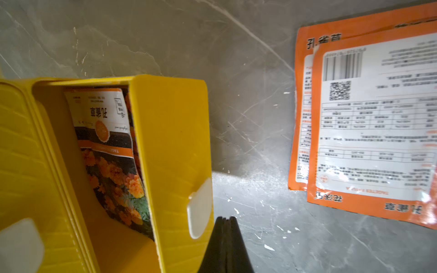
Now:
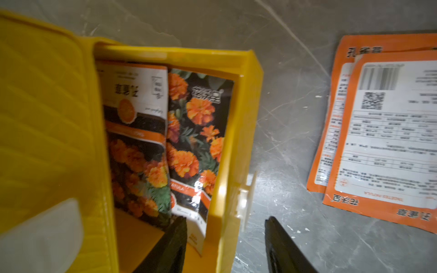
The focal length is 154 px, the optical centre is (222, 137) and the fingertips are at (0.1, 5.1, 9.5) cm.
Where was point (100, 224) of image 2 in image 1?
[69, 238]
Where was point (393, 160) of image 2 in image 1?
[371, 151]
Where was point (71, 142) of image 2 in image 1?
[23, 171]
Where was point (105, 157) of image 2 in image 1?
[63, 178]
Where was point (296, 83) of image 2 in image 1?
[263, 82]
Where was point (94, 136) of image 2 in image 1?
[48, 163]
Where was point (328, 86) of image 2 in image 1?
[294, 81]
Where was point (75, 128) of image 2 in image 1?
[25, 157]
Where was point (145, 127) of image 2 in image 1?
[118, 144]
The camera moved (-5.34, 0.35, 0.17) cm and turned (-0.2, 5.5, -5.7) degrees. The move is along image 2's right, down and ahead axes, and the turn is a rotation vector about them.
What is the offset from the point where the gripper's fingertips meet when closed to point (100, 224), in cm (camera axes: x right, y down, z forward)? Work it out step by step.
Same point in image 1: (69, 238)
Lens distortion: small
Without the rotation = (69, 238) rotated by (0.2, -5.5, 5.7) degrees = (26, 230)
Shift in x = 26 - 100 = -74 px
Pixels from centre = 26 - 222 = -196 px
Depth = (focal length * move right - pixels from centre * move ahead) / shift = (154 * (-5.34) - (-196) * 0.17) / (-74) = (-822.36 - (-33.32)) / (-74) = -789.04 / (-74) = 10.7 cm
Right of the camera: about -8.5 cm
Down from the camera: about 5.7 cm
From the fingertips = (right, down, depth) - fingertips = (-8.5, 5.7, 10.7) - (0.1, 5.1, 9.5) = (-8.6, 0.6, 1.2) cm
Between the fingers? no
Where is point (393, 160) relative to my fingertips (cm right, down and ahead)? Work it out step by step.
Same point in image 1: (371, 151)
Lens distortion: small
Without the rotation = (371, 151) rotated by (0.2, -5.5, 5.7) degrees = (343, 162)
Shift in x = 343 - 393 = -50 px
Pixels from centre = 343 - 222 = 121 px
Depth = (focal length * move right - pixels from centre * move ahead) / shift = (154 * (-5.34) - 121 * 0.17) / (-50) = (-822.36 - 20.57) / (-50) = -842.93 / (-50) = 16.9 cm
Right of the camera: about 18.9 cm
Down from the camera: about 2.4 cm
From the fingertips = (right, down, depth) - fingertips = (18.9, 2.4, 16.9) - (0.1, 5.1, 9.5) = (18.8, -2.7, 7.4) cm
Between the fingers? no
